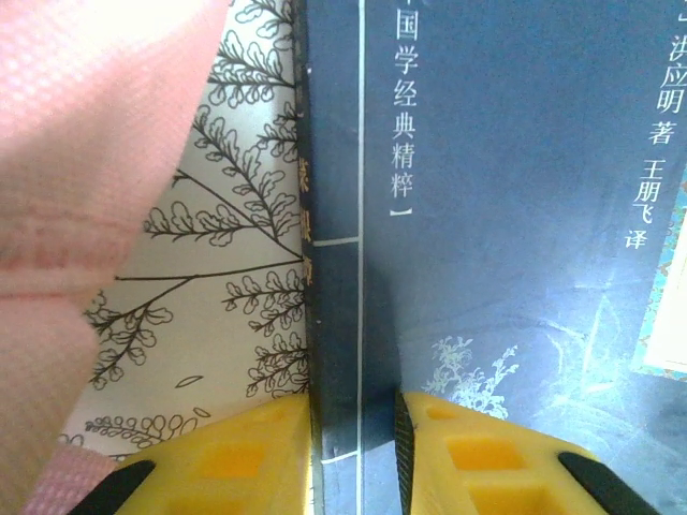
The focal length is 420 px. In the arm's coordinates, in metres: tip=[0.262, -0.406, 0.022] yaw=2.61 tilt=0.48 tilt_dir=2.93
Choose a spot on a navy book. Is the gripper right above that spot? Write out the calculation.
Navy book: pixel (492, 149)
Where the gripper would land: (355, 411)
Error right in the image ≈ 0.026 m
Error up in the image ≈ 0.056 m
Image right, in the arm's axes = (cos(yaw), sin(yaw)) = (cos(2.61), sin(2.61)) = (-0.862, 0.507)
Image up, in the arm's axes = (-sin(yaw), cos(yaw)) = (-0.507, -0.862)
Move = error right × image right + error up × image up = 0.026 × (-0.862, 0.507) + 0.056 × (-0.507, -0.862) = (-0.051, -0.035) m
Target = tip + move = (0.262, -0.406) + (-0.051, -0.035) = (0.211, -0.441) m
Distance to move = √((-0.051)² + (-0.035)²) = 0.062 m
Lined up (within 0.02 m)? 0.062 ≥ 0.02, so no
